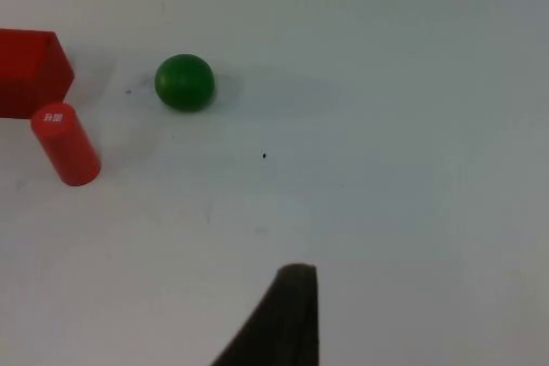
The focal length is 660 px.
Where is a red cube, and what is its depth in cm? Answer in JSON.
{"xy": [27, 72], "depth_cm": 48.1}
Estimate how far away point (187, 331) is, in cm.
40.6
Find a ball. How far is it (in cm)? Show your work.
Pixel: (184, 82)
Edge pixels: (154, 83), (214, 83)
Size in pixels = 214 - 154 = 60 px
True size ≈ 4.5 cm
Distance = focal length · true size / size in pixels = 660 · 4.5 / 60 = 49.5 cm
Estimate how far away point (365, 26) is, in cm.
59.0
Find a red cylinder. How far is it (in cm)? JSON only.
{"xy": [65, 144], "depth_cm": 44.2}
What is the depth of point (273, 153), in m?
0.50
